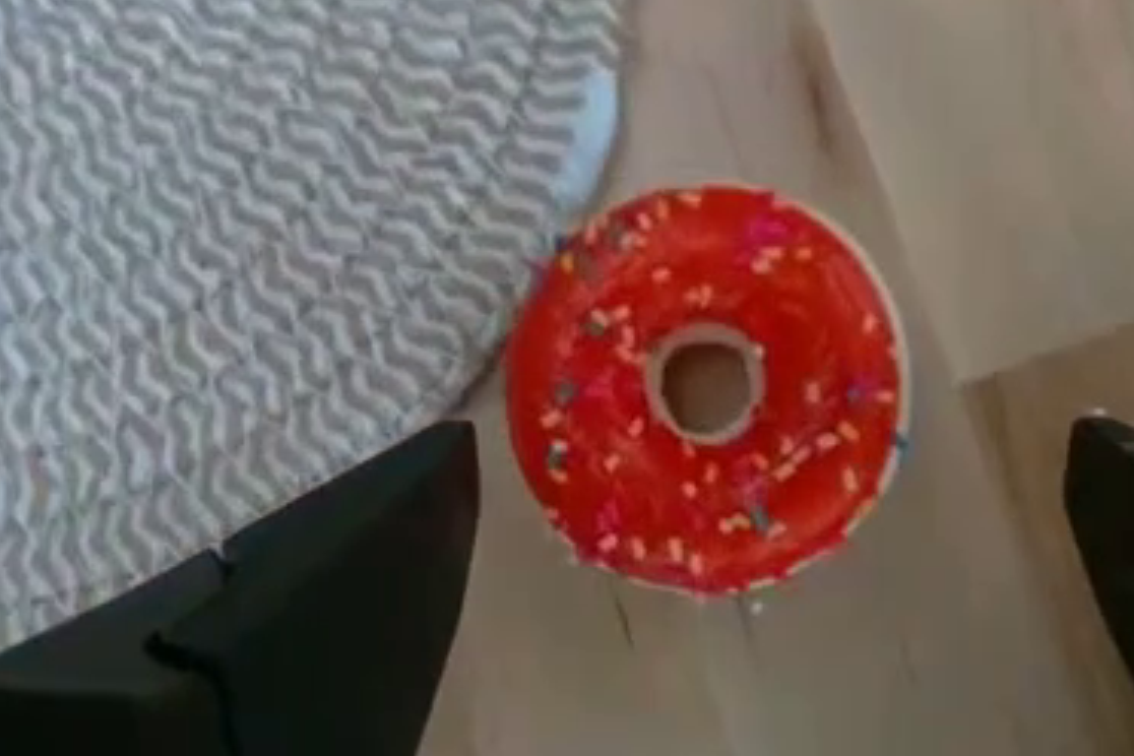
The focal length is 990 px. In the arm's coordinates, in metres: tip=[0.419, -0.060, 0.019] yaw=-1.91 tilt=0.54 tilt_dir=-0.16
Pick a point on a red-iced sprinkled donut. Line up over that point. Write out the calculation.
Red-iced sprinkled donut: pixel (708, 266)
Where the gripper would land: (792, 459)
Offset right in the picture ≈ -0.010 m
Offset up in the picture ≈ 0.023 m
Picture right, in the arm's axes = (cos(yaw), sin(yaw)) = (cos(-1.91), sin(-1.91)) = (-0.333, -0.943)
Picture up, in the arm's axes = (-sin(yaw), cos(yaw)) = (0.943, -0.333)
Move = offset right × picture right + offset up × picture up = -0.010 × (-0.333, -0.943) + 0.023 × (0.943, -0.333) = (0.025, 0.002) m
New position = tip + move = (0.419, -0.060) + (0.025, 0.002) = (0.444, -0.058) m
Distance to move = √(0.025² + 0.002²) = 0.025 m
Lined up before the move (within 0.02 m)? 0.025 ≥ 0.02, so no
